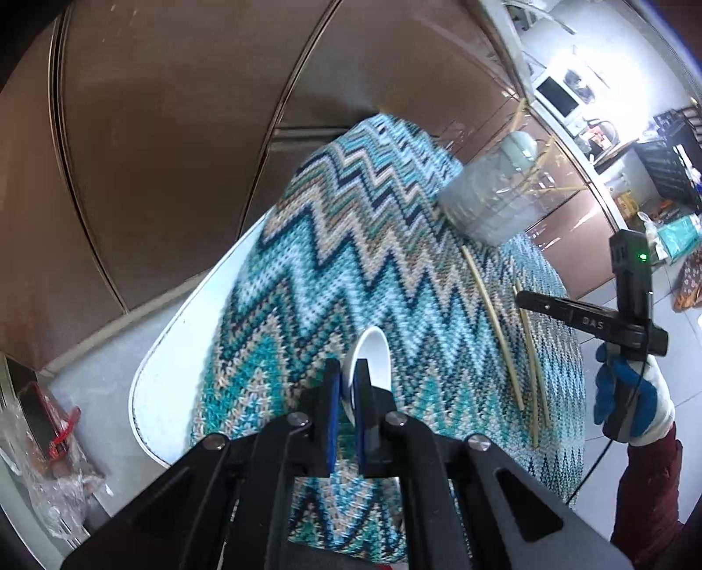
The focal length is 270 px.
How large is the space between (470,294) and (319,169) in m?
0.189

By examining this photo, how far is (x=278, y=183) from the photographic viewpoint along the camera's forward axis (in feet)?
1.380

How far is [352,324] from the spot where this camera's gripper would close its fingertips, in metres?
0.041

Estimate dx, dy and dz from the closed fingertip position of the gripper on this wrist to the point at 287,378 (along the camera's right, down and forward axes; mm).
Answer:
(-31, 8, 2)

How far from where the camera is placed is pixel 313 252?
17.4 cm

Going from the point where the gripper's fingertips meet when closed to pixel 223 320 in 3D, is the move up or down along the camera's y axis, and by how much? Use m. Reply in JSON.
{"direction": "up", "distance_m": 0.022}

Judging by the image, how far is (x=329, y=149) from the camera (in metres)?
0.245

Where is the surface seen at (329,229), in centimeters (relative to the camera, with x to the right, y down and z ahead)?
(-1.3, -4.8, 19.2)

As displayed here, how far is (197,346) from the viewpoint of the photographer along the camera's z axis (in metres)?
0.126

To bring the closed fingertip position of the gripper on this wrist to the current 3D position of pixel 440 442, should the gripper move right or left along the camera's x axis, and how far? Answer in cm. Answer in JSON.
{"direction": "right", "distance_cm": 3.0}

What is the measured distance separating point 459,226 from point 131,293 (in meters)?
0.521

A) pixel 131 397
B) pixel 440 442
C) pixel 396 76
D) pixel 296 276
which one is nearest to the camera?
pixel 440 442

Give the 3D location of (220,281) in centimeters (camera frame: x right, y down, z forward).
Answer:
(-7.6, -0.8, 14.9)

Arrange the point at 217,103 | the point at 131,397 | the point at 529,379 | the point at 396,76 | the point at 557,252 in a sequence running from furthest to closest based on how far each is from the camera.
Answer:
the point at 557,252
the point at 396,76
the point at 529,379
the point at 217,103
the point at 131,397

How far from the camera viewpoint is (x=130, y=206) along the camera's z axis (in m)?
0.233

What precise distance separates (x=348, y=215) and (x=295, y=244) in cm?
6.5

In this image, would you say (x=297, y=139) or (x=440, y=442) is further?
(x=297, y=139)

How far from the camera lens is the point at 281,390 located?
128 mm

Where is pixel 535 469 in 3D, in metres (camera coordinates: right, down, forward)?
(0.206, 0.192, 0.195)

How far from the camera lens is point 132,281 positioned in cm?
34.1

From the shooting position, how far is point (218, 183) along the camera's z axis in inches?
12.76

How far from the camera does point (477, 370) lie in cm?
21.0

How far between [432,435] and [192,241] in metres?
0.448

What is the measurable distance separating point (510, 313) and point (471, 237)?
0.355 feet

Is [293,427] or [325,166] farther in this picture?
[325,166]

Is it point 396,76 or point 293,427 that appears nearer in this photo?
point 293,427
